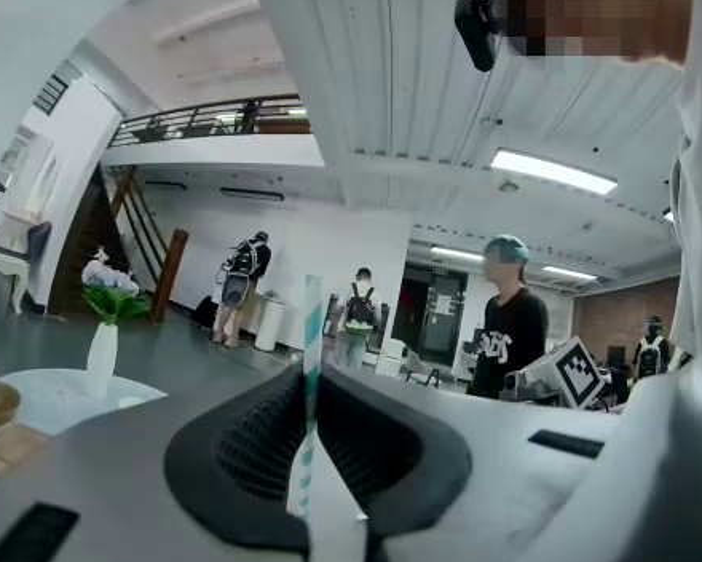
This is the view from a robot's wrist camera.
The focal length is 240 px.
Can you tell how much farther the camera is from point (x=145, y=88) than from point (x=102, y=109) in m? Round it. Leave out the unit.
2.3
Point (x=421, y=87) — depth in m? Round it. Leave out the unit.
1.5
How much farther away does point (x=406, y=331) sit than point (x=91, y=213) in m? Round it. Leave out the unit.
3.7
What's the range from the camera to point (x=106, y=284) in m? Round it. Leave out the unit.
0.4
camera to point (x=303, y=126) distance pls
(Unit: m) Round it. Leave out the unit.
2.8
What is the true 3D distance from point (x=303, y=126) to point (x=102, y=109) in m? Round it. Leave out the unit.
2.5
